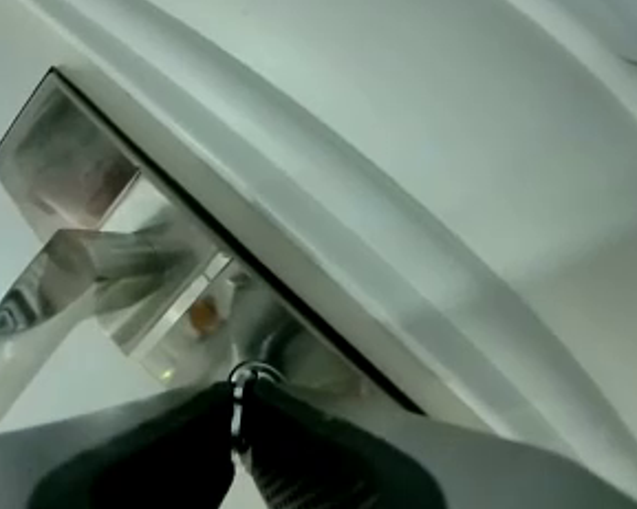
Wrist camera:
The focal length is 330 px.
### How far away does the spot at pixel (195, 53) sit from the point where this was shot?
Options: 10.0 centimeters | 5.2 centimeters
10.0 centimeters

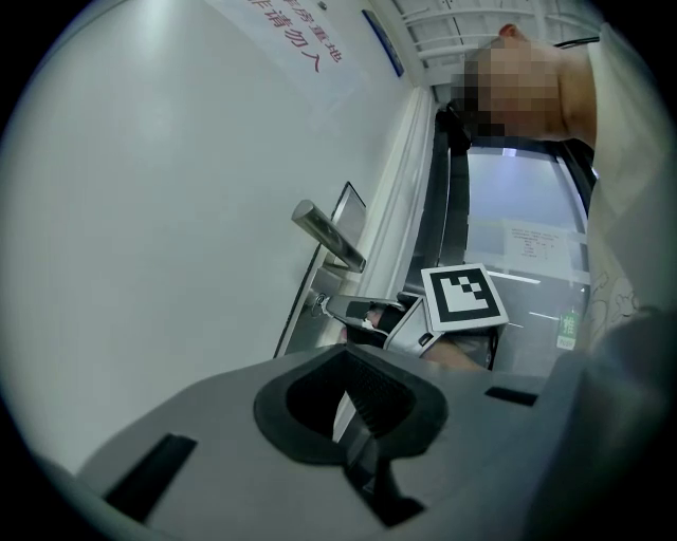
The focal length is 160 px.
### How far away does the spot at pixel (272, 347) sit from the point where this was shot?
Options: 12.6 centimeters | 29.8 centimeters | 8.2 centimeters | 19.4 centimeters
19.4 centimeters

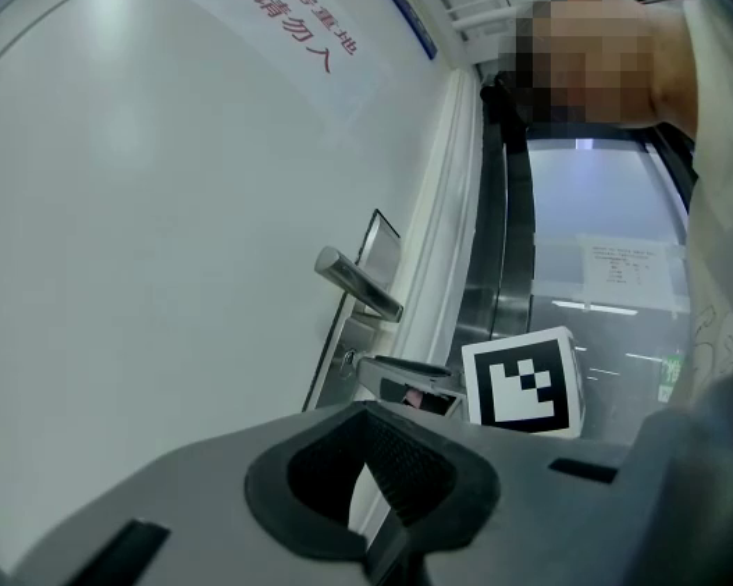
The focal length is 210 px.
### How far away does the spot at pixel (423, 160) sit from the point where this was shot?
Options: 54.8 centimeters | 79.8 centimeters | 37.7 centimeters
37.7 centimeters

